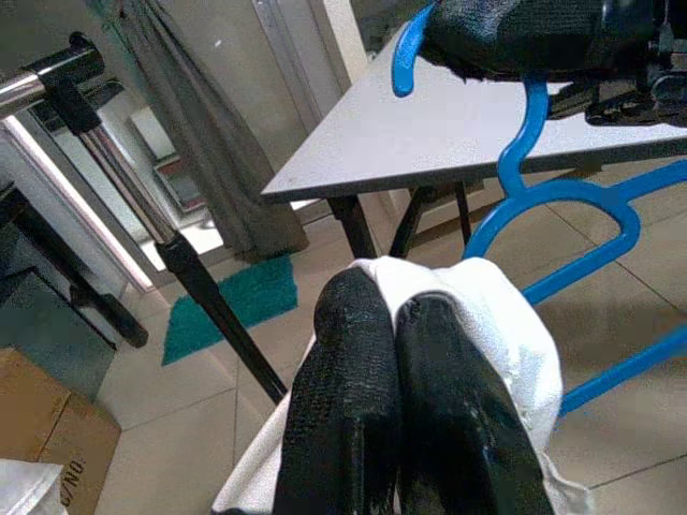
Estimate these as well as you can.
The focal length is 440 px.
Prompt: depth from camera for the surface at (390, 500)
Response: 6 cm.

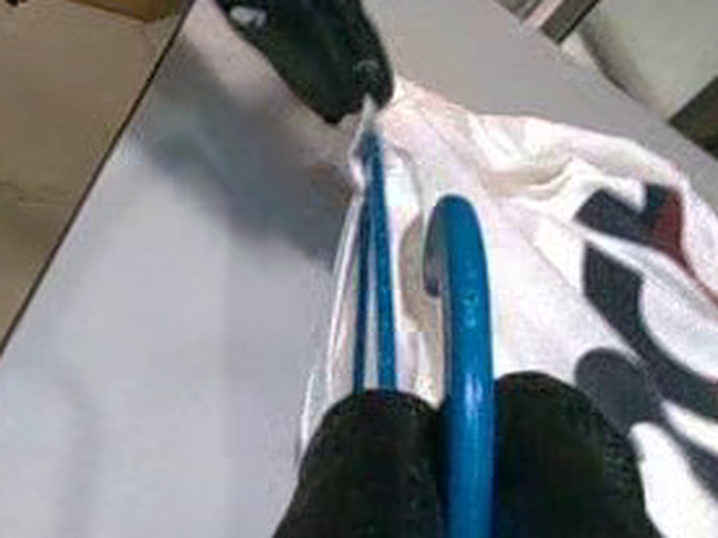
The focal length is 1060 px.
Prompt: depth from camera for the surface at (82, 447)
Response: 24 cm.

